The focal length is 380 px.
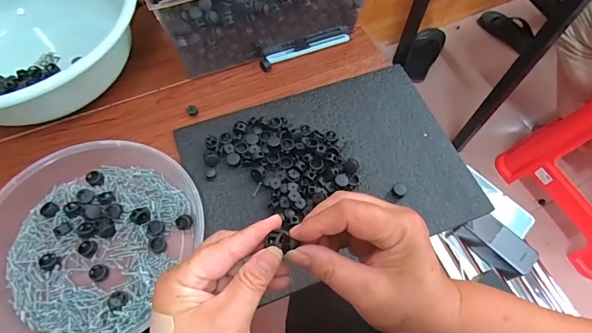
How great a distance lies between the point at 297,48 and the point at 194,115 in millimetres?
192

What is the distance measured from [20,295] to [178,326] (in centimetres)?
29.1

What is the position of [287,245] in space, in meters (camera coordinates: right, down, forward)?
(-0.005, 0.052, 0.251)

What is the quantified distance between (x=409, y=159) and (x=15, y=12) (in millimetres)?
596

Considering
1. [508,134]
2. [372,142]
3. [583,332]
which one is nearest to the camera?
[583,332]

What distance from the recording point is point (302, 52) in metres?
0.59

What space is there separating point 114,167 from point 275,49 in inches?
11.22

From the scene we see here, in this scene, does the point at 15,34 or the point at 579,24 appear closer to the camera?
the point at 15,34

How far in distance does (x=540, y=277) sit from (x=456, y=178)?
1.130ft

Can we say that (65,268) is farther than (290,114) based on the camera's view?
No

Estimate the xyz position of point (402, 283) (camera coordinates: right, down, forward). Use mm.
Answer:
(66, 72, 230)

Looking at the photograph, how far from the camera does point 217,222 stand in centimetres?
44.8

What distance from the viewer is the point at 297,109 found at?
52.8 cm

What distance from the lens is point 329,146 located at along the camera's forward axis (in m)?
0.48

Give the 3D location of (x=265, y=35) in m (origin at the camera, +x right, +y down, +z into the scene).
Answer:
(-0.043, -0.188, 0.552)

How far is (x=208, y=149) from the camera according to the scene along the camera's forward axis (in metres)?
0.49

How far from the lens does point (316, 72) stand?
1.875ft

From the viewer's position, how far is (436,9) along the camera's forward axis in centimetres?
147.7

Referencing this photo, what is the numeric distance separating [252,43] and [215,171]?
0.672 feet

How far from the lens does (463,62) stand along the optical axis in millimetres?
1356

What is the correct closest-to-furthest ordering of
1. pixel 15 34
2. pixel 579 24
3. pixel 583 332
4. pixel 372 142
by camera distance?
pixel 583 332
pixel 372 142
pixel 15 34
pixel 579 24

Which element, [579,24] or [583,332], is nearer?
[583,332]

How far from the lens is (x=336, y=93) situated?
54.2cm
